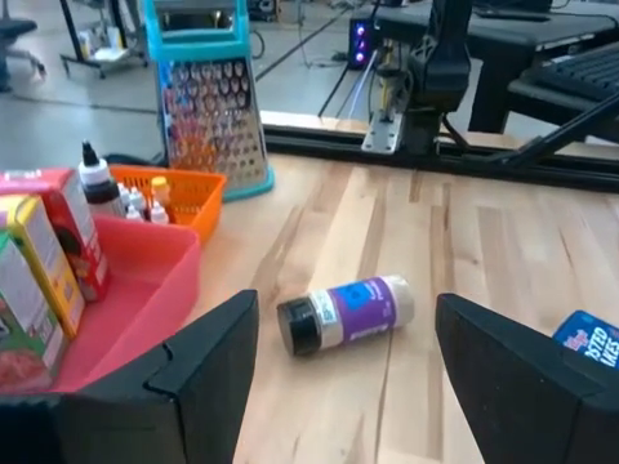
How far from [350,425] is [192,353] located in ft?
0.863

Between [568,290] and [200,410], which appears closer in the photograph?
[200,410]

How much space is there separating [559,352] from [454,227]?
1.498 ft

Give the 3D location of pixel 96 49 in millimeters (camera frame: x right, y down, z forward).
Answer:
(-2192, -1874, 4280)

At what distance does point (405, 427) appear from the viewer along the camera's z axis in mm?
299

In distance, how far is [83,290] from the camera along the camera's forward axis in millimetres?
386

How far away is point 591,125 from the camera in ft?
1.805

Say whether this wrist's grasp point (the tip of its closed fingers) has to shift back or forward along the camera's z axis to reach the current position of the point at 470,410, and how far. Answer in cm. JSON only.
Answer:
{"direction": "back", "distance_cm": 2.0}

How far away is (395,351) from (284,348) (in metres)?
0.095

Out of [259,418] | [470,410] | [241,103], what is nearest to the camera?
[470,410]

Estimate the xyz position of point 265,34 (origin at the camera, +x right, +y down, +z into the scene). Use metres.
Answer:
(-0.558, -2.485, 5.252)

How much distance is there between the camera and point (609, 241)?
486 millimetres

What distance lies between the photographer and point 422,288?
42.0cm

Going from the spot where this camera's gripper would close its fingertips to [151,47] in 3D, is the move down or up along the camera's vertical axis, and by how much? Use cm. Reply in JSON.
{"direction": "up", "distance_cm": 22.5}

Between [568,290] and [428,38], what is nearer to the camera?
[568,290]

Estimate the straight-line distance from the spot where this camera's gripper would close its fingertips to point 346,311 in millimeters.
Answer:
231

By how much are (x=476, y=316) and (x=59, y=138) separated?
11.255 ft

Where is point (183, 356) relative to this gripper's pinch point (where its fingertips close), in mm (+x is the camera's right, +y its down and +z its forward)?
(-31, 1, -40)

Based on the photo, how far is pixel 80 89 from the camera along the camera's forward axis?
3.788 m

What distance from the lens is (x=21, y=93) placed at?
3.702m

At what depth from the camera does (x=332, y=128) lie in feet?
2.480

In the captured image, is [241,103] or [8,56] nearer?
[241,103]

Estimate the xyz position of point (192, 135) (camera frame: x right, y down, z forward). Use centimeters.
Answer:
(-14.3, -11.7, 51.2)

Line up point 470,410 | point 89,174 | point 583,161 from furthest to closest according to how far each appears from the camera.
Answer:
point 583,161
point 89,174
point 470,410

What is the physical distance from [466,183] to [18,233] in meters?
0.530

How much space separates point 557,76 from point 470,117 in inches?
7.75

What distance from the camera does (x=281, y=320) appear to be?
34.7cm
